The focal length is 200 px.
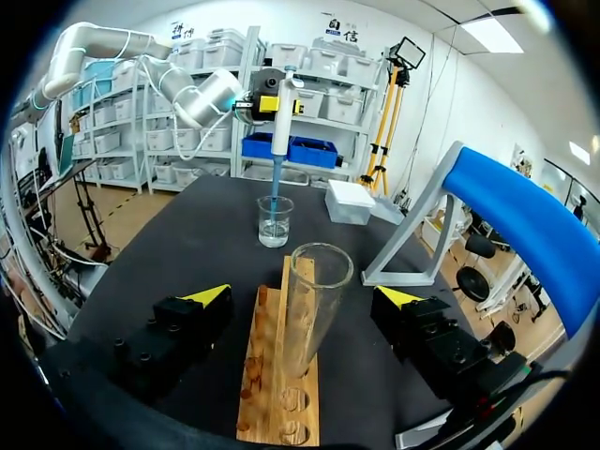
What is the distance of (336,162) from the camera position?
1816 mm

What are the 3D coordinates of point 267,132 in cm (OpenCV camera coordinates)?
(-41.5, -98.5, 208.1)

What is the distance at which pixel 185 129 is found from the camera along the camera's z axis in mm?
1544

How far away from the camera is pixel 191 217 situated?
0.411m

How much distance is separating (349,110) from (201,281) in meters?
1.628

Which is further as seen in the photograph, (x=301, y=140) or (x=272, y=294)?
(x=301, y=140)

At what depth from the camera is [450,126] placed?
6.328 ft

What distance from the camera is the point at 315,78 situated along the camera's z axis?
4.766 feet

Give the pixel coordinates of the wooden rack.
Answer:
(274, 375)

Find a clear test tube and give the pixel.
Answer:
(314,300)

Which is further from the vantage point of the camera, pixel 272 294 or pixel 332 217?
pixel 332 217

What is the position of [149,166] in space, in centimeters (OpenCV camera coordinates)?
(-184.7, -63.0, 177.0)

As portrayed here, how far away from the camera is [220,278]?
288 mm

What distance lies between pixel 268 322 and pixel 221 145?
1839mm

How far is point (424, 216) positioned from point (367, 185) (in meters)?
1.481

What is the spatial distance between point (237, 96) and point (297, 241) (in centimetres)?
40.4

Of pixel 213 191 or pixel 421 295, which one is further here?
pixel 213 191

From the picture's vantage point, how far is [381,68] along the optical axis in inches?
50.13

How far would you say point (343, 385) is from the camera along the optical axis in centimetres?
17.1
